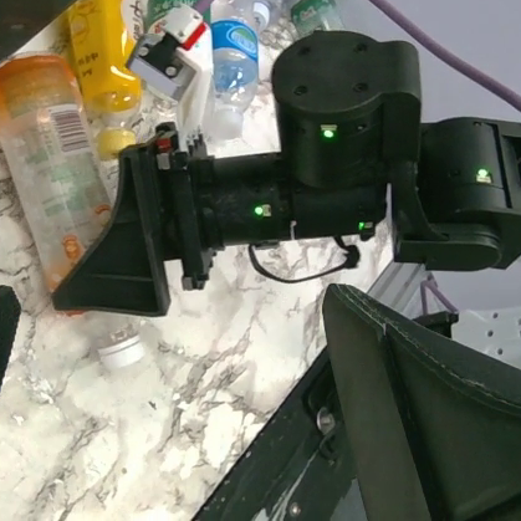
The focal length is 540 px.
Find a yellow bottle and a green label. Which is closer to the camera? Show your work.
Yellow bottle: pixel (103, 16), depth ≈ 42.9 cm
Green label: pixel (312, 14), depth ≈ 75.4 cm
Compare the depths: 42.9 < 75.4
Answer: yellow bottle
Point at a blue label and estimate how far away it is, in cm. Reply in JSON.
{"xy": [231, 35], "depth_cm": 54.9}
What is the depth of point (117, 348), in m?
0.396
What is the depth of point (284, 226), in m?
0.321
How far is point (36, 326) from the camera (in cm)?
37.5
